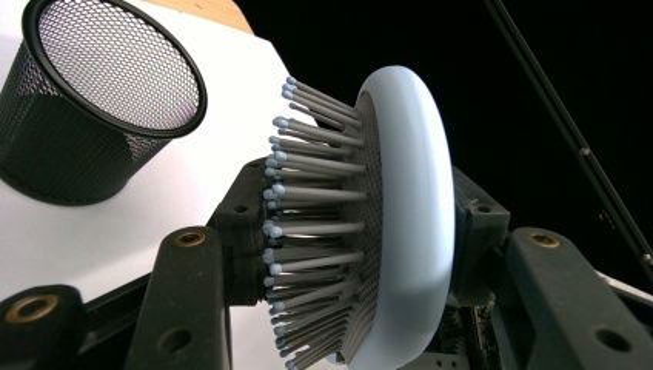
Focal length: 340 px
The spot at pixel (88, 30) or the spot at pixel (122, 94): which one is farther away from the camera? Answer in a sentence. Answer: From the camera's viewpoint, the farther of the spot at pixel (88, 30) and the spot at pixel (122, 94) is the spot at pixel (122, 94).
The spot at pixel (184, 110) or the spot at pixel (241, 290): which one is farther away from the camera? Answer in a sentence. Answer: From the camera's viewpoint, the farther of the spot at pixel (184, 110) and the spot at pixel (241, 290) is the spot at pixel (184, 110).
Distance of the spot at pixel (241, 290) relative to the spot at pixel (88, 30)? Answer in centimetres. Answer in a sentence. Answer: The estimated distance from the spot at pixel (241, 290) to the spot at pixel (88, 30) is 19.1 centimetres.
